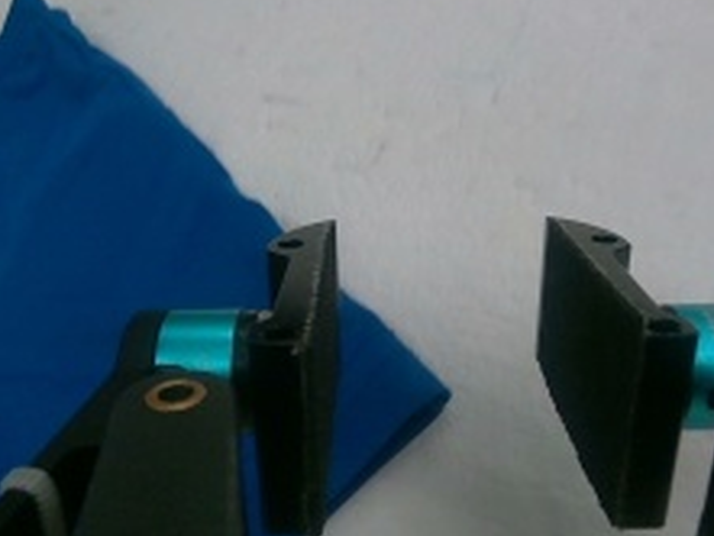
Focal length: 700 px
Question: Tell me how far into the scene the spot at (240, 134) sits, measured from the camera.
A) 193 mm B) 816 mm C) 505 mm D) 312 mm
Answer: A

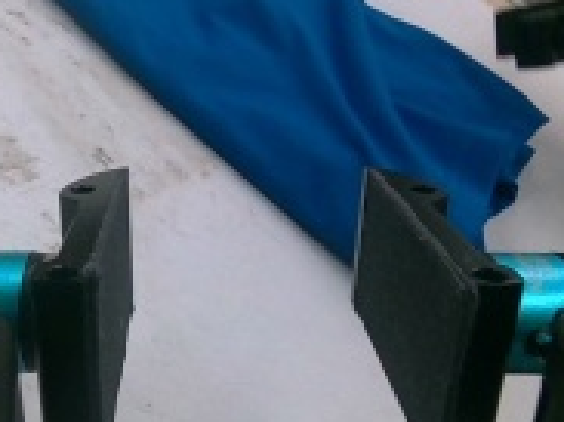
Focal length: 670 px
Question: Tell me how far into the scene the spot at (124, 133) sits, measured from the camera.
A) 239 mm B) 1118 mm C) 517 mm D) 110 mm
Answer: A

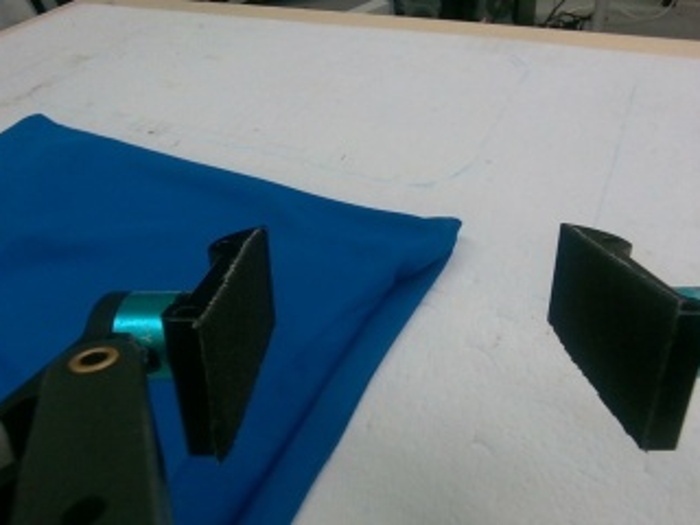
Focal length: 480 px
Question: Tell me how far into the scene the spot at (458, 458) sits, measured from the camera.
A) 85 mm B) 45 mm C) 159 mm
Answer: C

